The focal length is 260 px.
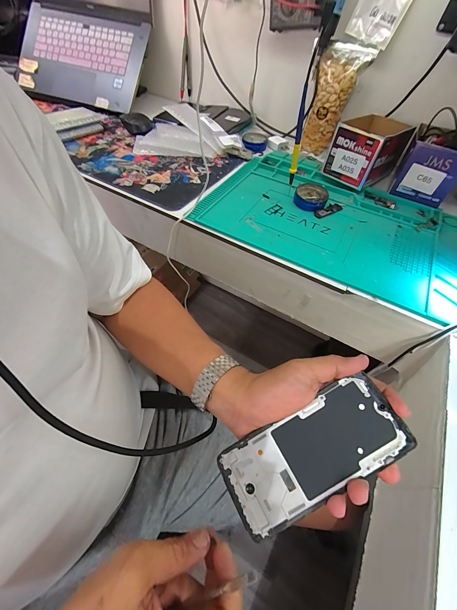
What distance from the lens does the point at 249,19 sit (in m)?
0.552

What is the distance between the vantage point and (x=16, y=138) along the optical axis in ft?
0.553

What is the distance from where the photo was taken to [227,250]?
0.441 metres

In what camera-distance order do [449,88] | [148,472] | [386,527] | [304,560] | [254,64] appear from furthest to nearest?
[304,560]
[254,64]
[449,88]
[148,472]
[386,527]

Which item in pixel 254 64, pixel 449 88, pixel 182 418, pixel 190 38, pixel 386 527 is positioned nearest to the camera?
pixel 386 527

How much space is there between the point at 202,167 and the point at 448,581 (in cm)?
65.1

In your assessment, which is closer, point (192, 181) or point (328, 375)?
point (328, 375)

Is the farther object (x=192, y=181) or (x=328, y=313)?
(x=192, y=181)

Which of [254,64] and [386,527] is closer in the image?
[386,527]

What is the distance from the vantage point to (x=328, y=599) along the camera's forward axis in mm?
706

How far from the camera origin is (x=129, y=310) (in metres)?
0.335

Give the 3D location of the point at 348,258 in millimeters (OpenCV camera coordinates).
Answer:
(193, -75, 420)

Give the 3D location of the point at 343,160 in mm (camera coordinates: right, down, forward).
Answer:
(225, -282, 511)

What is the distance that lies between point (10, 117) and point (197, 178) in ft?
1.292

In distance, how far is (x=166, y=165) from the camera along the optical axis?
55.5cm

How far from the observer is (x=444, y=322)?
349 mm

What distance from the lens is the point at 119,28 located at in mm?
695

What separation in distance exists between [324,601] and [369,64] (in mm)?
1277

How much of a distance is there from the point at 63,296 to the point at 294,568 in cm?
97.9

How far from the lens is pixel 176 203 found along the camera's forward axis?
0.472 m

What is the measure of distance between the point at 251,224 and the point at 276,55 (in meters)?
0.480

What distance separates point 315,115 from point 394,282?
0.422 meters

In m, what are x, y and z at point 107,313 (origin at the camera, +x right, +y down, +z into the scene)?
(-0.153, 0.011, 0.331)
